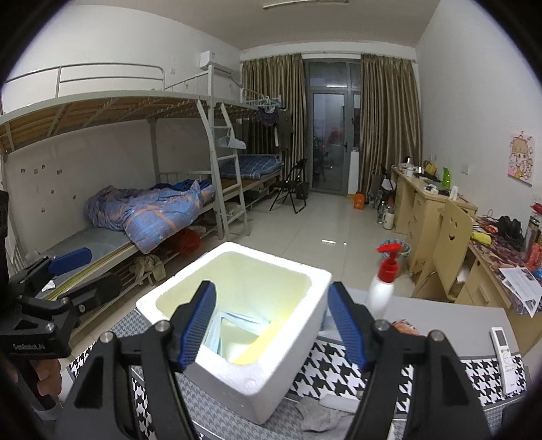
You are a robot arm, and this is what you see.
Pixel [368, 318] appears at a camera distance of 8 centimeters.
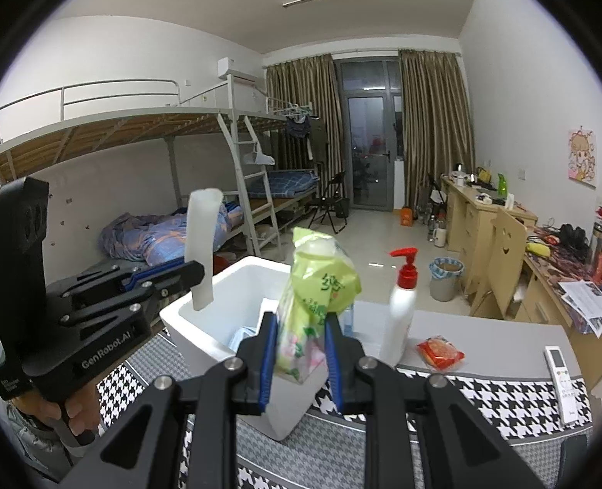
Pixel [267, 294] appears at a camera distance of 36 centimeters.
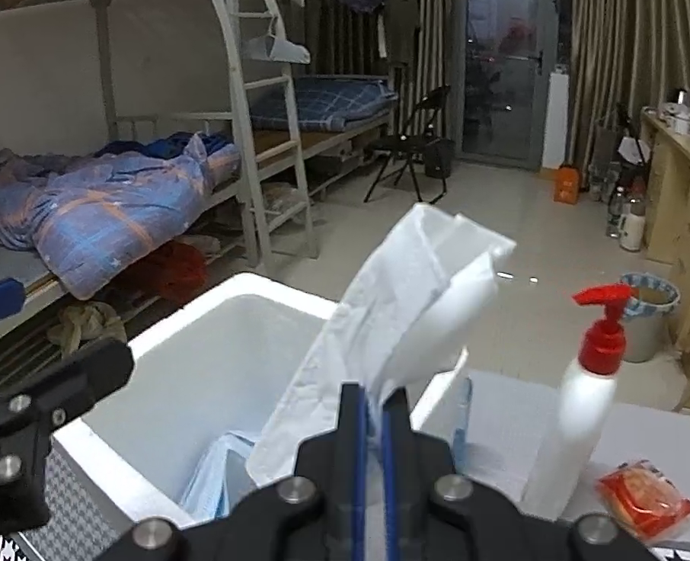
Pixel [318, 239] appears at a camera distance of 250 centimeters.
